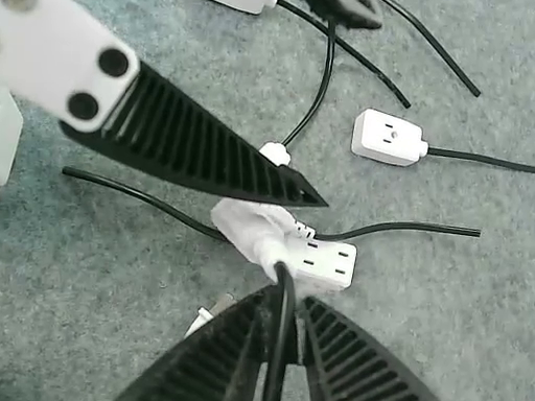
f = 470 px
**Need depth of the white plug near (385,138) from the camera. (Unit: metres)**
0.340 m

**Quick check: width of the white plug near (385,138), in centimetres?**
3.3 cm

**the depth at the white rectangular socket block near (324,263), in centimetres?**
30.4 cm

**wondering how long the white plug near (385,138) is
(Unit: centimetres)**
5.9 cm

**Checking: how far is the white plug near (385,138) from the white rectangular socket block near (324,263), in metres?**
0.105 m

